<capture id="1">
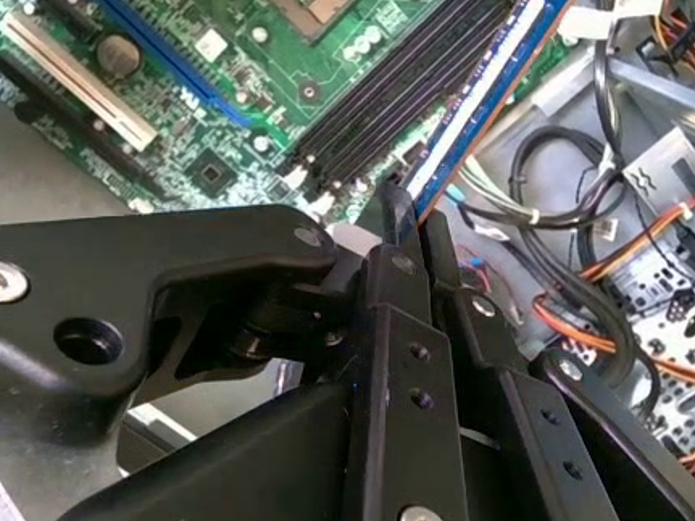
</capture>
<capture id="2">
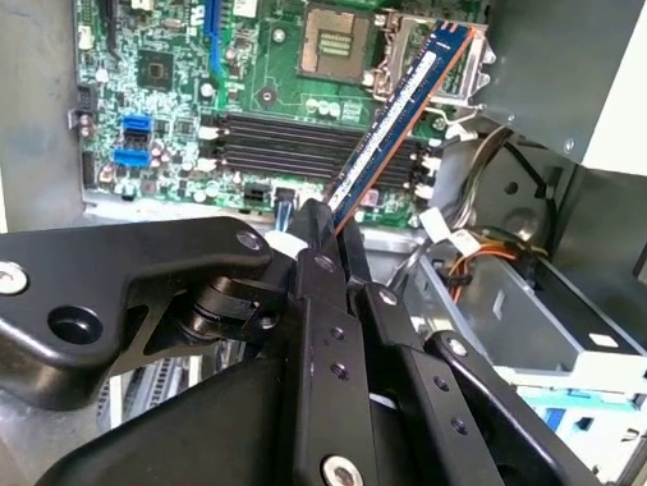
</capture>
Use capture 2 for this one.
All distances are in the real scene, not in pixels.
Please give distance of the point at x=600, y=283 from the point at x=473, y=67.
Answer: The distance separating the point at x=600, y=283 and the point at x=473, y=67 is roughly 0.163 metres.
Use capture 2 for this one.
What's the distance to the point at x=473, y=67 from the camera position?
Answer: Along the camera's viewing axis, the point at x=473, y=67 is 0.313 metres out.
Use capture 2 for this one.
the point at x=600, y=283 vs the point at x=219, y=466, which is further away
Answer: In terms of distance to the camera, between the point at x=600, y=283 and the point at x=219, y=466 the larger belongs to the point at x=600, y=283.
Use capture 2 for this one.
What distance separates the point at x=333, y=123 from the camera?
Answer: The camera's distance to the point at x=333, y=123 comes out to 0.342 metres.
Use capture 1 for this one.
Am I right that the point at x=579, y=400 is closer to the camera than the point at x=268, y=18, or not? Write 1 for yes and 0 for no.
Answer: 1
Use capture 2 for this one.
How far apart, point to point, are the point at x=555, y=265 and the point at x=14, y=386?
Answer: The distance of the point at x=555, y=265 from the point at x=14, y=386 is about 0.398 metres.
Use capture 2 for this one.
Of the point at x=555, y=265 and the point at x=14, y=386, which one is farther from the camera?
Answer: Depth comparison of the point at x=14, y=386 and the point at x=555, y=265: the farther is the point at x=555, y=265.
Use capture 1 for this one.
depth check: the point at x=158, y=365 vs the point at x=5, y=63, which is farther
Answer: Given the point at x=158, y=365 and the point at x=5, y=63, the farther one from the lens is the point at x=5, y=63.
